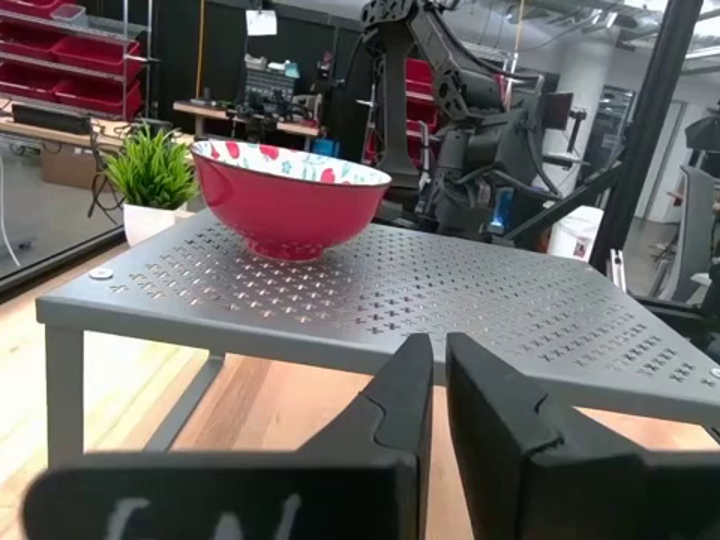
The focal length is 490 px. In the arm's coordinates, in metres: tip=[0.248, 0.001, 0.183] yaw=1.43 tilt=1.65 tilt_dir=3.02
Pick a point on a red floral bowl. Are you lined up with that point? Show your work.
Red floral bowl: at (291, 197)
Spot straight below the gripper: (402, 520)
Offset right in the picture ≈ -0.067 m
Offset up in the picture ≈ 0.142 m
Picture right, in the arm's axes = (cos(yaw), sin(yaw)) = (cos(1.43), sin(1.43)) = (0.140, 0.990)
Picture up, in the arm's axes = (-sin(yaw), cos(yaw)) = (-0.990, 0.140)
Move = offset right · picture right + offset up · picture up = -0.067 · (0.140, 0.990) + 0.142 · (-0.990, 0.140) = (-0.150, -0.046) m
Target = tip + move = (0.248, 0.001) + (-0.150, -0.046) = (0.098, -0.045) m
Length of the move = √((-0.150)² + (-0.046)²) = 0.157 m
Lined up (within 0.02 m)? 0.157 ≥ 0.02, so no
